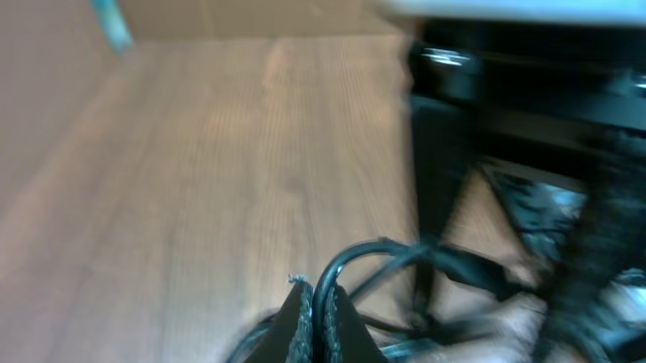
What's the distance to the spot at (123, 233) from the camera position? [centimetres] 46 cm
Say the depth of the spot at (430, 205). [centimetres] 11 cm
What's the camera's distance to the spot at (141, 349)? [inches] 14 in
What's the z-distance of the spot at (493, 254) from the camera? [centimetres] 44 cm
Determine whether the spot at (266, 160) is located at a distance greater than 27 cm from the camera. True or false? true
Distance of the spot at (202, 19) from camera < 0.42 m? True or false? false
